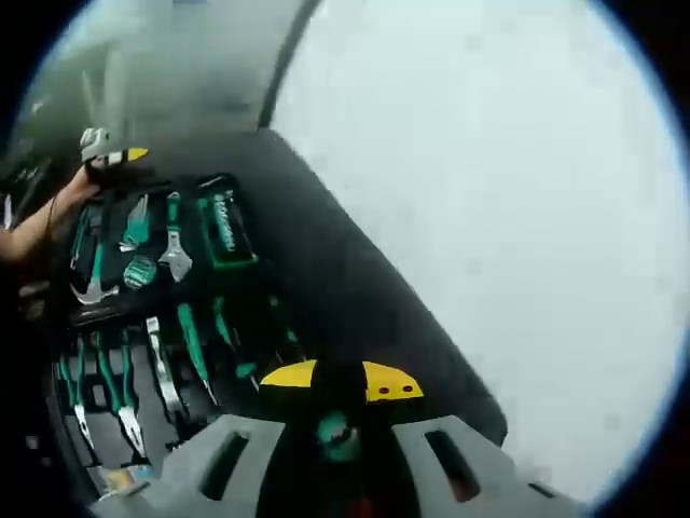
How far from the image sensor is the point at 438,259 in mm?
377

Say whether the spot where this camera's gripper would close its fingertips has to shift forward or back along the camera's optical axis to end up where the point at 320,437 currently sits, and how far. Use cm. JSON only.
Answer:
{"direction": "forward", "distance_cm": 5.1}

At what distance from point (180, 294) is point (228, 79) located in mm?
851

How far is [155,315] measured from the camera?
7.69 inches

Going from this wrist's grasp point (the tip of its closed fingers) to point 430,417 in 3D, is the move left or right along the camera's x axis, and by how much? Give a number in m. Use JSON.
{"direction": "right", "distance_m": 0.019}

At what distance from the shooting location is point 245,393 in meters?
0.19

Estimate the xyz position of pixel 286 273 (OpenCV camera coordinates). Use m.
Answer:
(-0.081, 0.021, 0.319)

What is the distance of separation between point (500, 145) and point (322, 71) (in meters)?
0.54

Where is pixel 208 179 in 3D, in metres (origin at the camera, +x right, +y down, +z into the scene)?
(-0.271, -0.160, 0.385)

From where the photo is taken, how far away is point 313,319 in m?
0.29

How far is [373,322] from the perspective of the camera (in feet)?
1.10

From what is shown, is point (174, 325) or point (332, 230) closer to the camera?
point (174, 325)

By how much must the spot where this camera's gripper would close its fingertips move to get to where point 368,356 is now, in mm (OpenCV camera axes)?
(23, 76, 158)

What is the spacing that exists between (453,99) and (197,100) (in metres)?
0.88

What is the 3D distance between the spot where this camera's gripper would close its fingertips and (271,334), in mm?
156

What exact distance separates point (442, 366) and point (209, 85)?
1100 millimetres

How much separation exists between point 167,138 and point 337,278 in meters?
0.71

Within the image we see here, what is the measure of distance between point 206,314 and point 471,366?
1.440 ft

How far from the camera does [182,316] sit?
21.2 cm

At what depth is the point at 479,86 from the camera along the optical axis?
0.23m

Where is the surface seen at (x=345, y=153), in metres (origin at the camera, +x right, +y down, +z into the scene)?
(0.007, -0.251, 0.505)

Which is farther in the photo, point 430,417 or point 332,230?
point 332,230

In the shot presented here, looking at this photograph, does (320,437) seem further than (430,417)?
Yes

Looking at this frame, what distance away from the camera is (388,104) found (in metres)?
0.38

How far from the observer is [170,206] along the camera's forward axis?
30.3 cm

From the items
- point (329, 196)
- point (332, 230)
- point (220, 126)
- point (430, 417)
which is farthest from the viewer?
point (220, 126)

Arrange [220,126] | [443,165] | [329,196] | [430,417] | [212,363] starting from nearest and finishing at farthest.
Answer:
[430,417] < [212,363] < [443,165] < [329,196] < [220,126]
